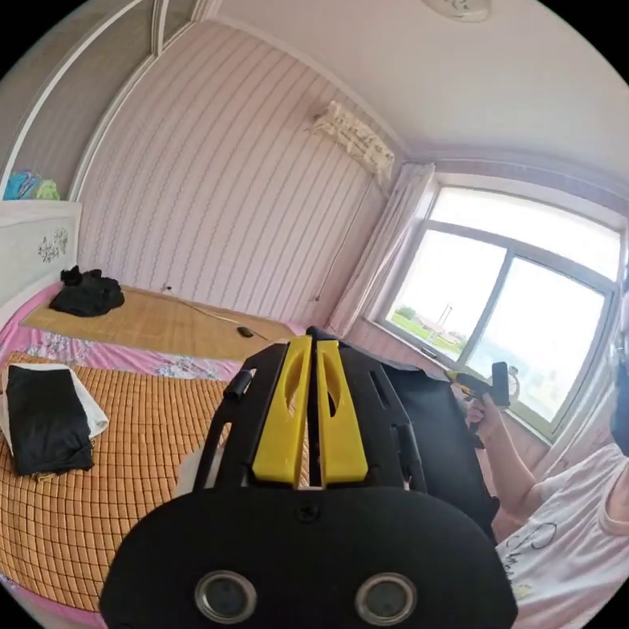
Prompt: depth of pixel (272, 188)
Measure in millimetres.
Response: 1814

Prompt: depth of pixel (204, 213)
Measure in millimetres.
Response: 1602

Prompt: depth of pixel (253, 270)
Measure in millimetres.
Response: 2030

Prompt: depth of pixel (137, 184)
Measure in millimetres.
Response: 1206

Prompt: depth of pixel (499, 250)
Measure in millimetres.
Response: 1704

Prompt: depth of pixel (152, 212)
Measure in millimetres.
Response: 1360

